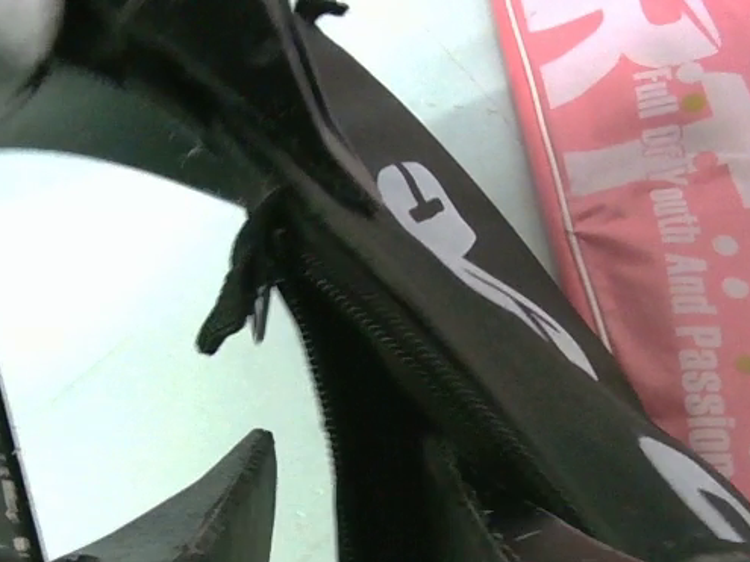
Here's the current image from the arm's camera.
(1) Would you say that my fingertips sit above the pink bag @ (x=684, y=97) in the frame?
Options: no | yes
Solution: no
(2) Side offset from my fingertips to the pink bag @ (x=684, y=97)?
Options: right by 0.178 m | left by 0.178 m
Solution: right by 0.178 m
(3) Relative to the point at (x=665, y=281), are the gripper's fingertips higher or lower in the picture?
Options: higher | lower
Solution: lower
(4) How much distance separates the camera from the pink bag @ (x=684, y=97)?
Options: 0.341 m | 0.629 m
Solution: 0.341 m
